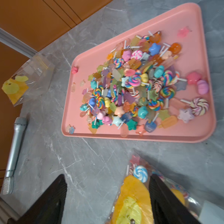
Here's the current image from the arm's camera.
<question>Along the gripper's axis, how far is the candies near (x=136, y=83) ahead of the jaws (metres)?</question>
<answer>0.178 m.</answer>
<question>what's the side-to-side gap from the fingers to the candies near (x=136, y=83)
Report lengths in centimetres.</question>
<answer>5.4 cm to the right.</answer>
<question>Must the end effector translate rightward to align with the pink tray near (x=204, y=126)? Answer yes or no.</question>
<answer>Yes.</answer>
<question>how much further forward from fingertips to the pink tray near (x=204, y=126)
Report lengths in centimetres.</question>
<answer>10.9 cm.</answer>
